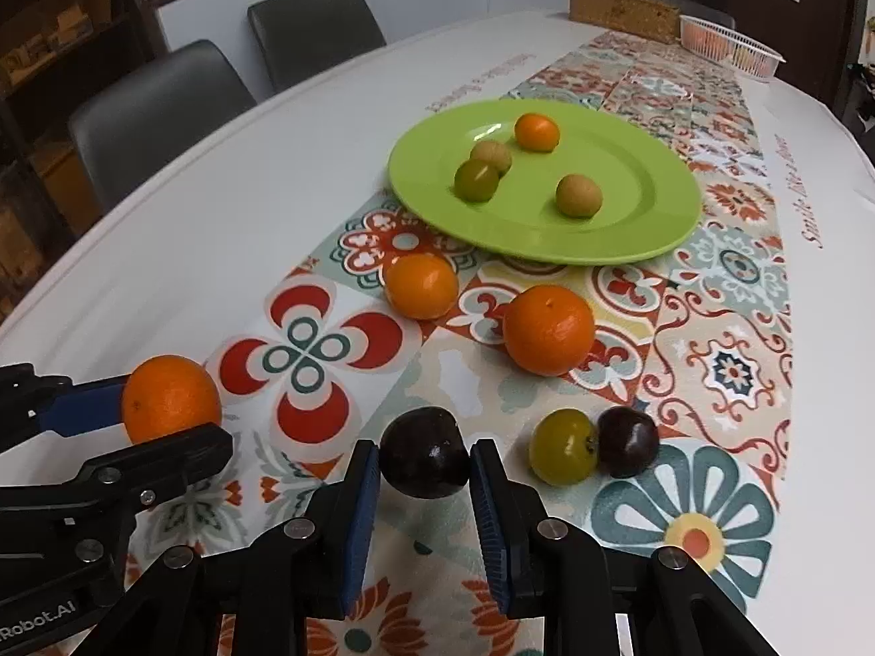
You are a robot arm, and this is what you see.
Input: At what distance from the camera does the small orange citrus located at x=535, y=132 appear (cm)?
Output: 27.0 centimetres
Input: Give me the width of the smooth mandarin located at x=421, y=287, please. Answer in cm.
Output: 3.6 centimetres
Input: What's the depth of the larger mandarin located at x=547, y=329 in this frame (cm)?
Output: 15.7 centimetres
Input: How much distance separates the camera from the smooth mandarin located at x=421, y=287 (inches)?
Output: 7.3 inches
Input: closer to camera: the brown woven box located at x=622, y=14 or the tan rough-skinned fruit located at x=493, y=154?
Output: The tan rough-skinned fruit
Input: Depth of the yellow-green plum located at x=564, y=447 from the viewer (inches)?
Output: 5.3 inches
